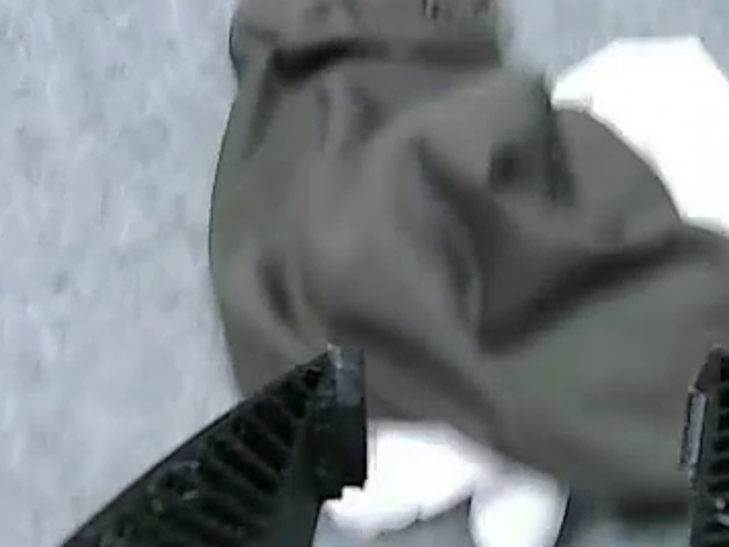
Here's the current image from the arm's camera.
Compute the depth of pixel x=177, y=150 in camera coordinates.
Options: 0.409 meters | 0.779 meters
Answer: 0.409 meters
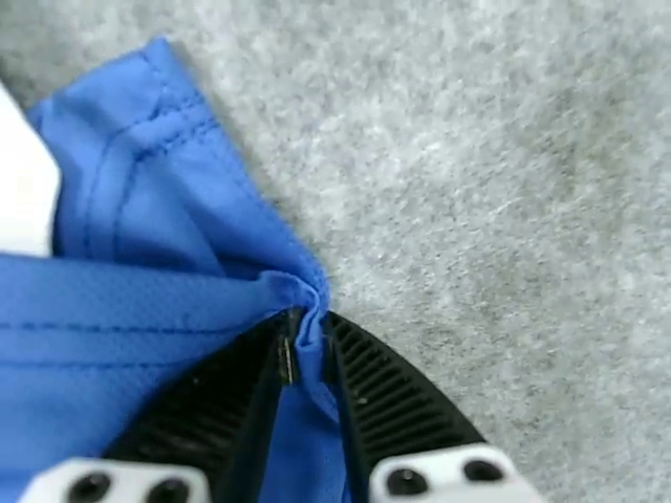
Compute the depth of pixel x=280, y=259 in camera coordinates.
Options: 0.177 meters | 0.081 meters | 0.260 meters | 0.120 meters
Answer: 0.120 meters
